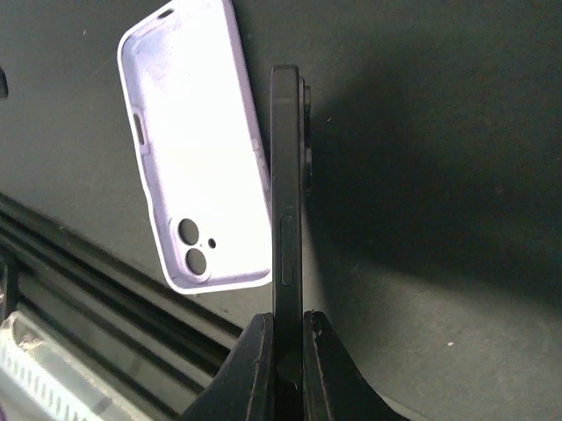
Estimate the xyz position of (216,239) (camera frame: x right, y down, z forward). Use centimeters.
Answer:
(-3.3, 1.5, 18.9)

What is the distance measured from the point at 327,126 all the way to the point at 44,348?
0.977 ft

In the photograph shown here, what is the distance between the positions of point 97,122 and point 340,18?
6.80 inches

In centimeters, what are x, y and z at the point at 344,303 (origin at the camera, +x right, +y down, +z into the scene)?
(3.1, 4.2, 15.9)

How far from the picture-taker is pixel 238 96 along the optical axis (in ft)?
0.565

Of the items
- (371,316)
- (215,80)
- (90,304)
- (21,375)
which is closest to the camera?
(371,316)

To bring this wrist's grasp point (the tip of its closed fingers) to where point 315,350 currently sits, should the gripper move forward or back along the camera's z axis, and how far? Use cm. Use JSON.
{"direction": "back", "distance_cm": 2.6}

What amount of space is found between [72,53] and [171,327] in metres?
0.200

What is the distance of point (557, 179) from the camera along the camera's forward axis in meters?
0.118

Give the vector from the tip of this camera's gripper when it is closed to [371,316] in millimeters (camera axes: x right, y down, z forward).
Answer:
(39, 14, 59)

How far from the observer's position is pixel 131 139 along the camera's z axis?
0.709 ft

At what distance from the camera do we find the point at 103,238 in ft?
0.786

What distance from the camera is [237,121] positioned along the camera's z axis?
0.574 feet

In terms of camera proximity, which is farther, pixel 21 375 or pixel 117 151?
pixel 21 375

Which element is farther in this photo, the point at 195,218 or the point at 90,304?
the point at 90,304

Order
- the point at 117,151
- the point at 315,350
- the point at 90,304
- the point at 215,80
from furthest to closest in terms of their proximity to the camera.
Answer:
the point at 90,304, the point at 117,151, the point at 215,80, the point at 315,350

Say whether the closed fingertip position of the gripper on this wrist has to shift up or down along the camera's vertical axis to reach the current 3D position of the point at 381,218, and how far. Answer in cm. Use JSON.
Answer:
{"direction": "up", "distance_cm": 3.0}

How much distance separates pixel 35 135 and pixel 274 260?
0.272m

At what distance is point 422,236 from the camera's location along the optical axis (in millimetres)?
141

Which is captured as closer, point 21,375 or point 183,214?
point 183,214

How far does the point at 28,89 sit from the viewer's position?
0.875 feet

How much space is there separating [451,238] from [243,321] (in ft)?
0.374

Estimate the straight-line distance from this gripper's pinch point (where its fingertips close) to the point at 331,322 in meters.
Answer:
0.074

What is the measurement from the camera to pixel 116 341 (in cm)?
24.2

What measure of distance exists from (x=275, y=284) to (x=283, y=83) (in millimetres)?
54

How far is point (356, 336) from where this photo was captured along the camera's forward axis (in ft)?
0.520

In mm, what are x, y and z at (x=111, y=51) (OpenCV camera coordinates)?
(-106, -103, 217)
